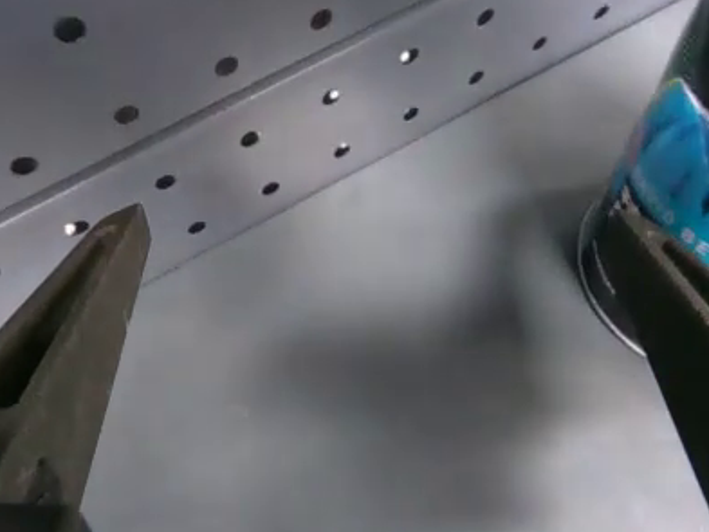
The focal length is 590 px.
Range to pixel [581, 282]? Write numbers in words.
eighteen centimetres
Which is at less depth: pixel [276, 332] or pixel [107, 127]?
pixel [107, 127]
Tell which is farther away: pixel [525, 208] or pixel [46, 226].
pixel [525, 208]
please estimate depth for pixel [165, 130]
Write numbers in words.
sixteen centimetres
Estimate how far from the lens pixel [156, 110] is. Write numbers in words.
fifteen centimetres
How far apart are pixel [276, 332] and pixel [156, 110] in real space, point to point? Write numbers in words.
eight centimetres
